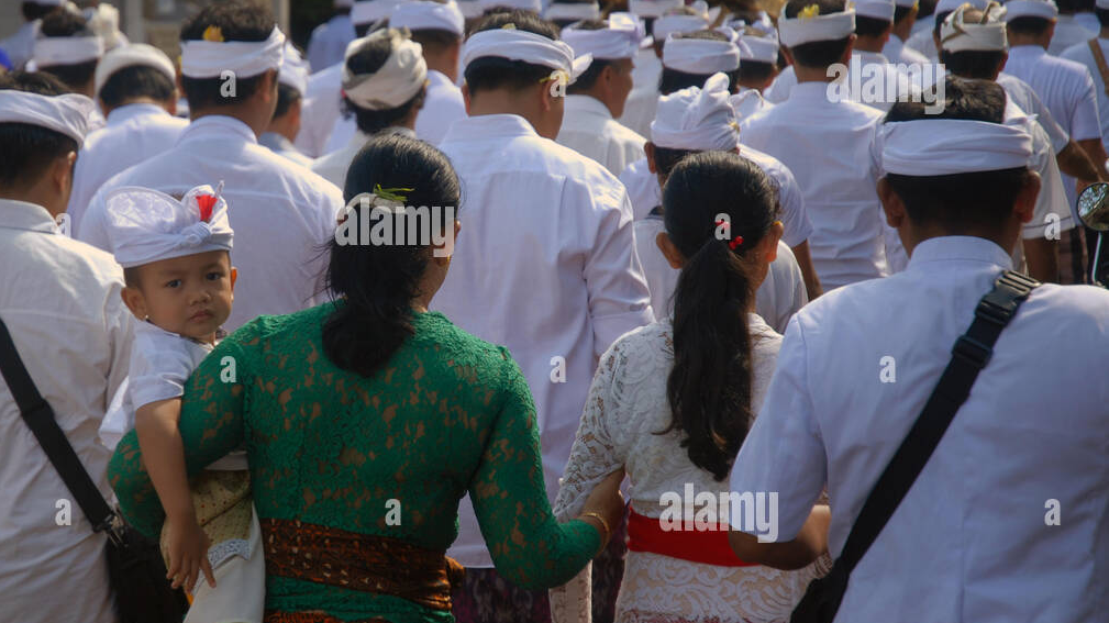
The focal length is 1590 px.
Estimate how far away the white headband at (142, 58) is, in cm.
624.6
